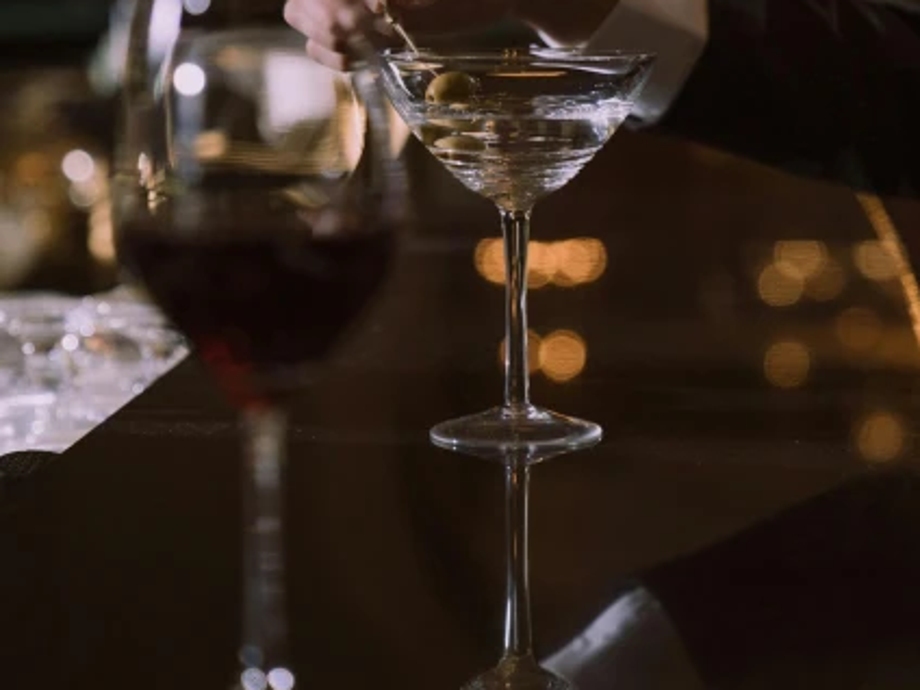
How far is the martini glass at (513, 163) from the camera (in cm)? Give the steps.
Edges: (528, 47), (528, 459)
Real size ≈ 17.5 cm
Size in pixels = 459 - 47 = 412 px
Focal length ≈ 3270 px
Depth = focal length × real size / size in pixels = 3270 × 17.5 / 412 = 138.9 cm
